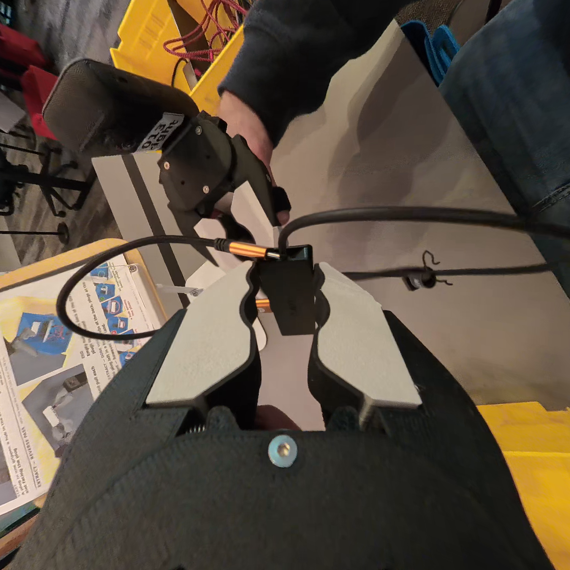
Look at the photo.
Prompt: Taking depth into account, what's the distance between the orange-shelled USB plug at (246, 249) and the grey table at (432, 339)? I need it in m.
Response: Approximately 0.315m.

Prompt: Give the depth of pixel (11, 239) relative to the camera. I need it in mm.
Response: Approximately 3799mm.

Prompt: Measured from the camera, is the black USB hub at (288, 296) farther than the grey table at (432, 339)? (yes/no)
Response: No.

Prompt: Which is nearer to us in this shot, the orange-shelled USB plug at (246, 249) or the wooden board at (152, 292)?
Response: The orange-shelled USB plug.

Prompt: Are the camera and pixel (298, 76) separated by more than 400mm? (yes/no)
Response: No.

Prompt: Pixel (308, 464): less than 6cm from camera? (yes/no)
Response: Yes.

